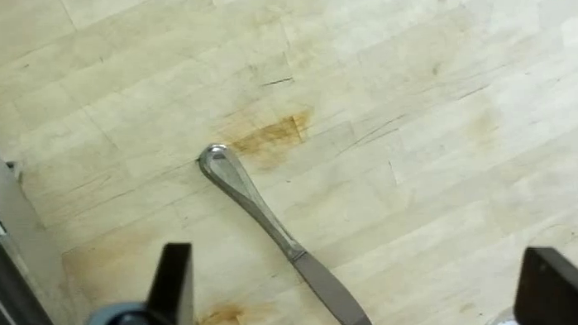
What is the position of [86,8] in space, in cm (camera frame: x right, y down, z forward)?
(-13.3, -10.0, 39.4)

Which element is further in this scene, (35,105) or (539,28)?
(539,28)

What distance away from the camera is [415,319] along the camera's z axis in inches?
21.82

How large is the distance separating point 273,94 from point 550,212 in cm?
28.0

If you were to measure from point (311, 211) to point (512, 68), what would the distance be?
0.632 feet

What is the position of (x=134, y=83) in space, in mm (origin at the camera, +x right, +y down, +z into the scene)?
(-108, -55, 417)

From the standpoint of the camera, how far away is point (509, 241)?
0.554 metres

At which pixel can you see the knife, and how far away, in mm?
[288,243], 490 mm

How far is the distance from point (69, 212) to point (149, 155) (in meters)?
0.072

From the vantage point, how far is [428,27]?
0.467 meters

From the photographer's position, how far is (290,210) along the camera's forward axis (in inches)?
19.04

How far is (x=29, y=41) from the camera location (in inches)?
15.32

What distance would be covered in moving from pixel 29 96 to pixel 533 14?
0.377 meters

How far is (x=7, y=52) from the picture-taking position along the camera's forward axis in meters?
0.387

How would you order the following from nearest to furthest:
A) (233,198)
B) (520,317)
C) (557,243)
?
(520,317) < (233,198) < (557,243)

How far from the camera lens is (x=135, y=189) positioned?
1.447ft

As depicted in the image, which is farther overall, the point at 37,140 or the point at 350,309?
the point at 350,309

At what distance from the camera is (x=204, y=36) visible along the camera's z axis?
422 millimetres
